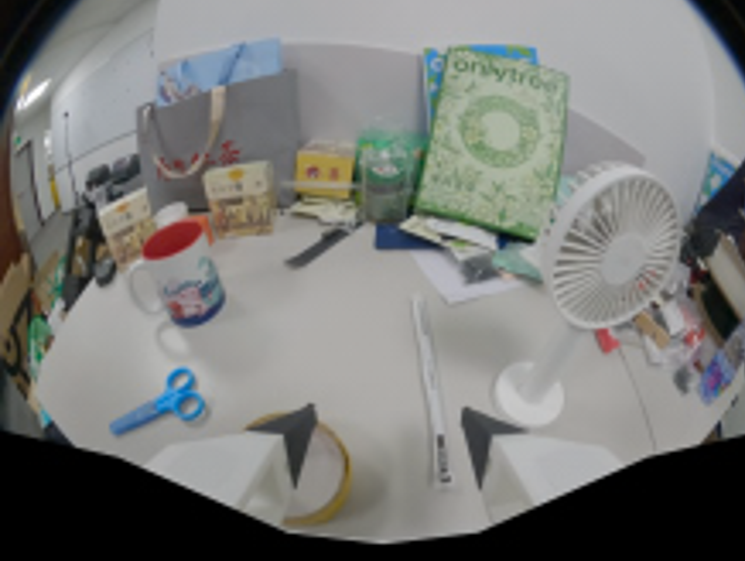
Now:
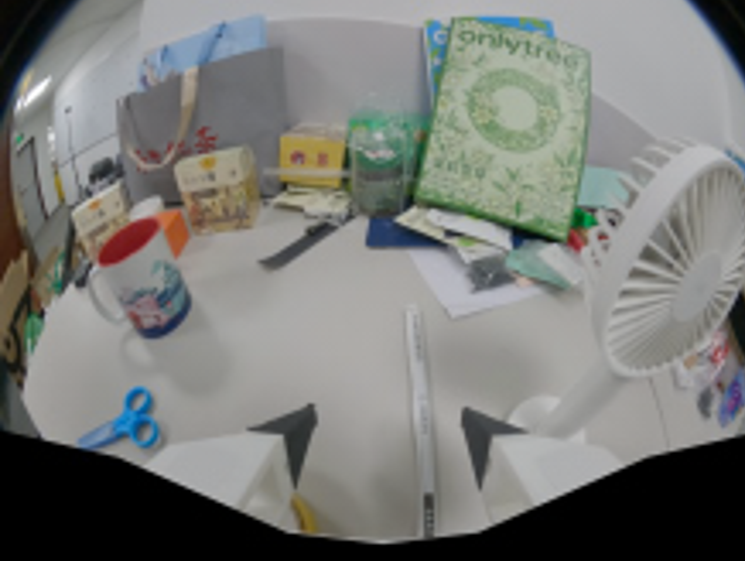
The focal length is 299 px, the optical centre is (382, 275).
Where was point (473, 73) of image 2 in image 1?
[465, 99]
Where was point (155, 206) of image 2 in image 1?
[179, 212]
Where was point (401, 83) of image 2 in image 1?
[401, 106]
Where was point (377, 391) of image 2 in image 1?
[393, 359]
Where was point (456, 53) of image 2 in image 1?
[451, 81]
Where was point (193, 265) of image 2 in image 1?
[221, 264]
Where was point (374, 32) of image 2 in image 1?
[378, 58]
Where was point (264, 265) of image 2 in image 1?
[289, 264]
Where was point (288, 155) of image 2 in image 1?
[304, 169]
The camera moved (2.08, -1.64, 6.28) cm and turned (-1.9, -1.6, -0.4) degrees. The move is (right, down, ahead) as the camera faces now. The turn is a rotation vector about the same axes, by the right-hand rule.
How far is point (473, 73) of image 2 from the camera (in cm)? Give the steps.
Same point in image 1: (465, 99)
Lens distortion: too large to triangulate
Depth ≈ 30.7 cm
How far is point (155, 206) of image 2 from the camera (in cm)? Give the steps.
Same point in image 1: (179, 212)
Lens distortion: too large to triangulate
Depth ≈ 33.4 cm
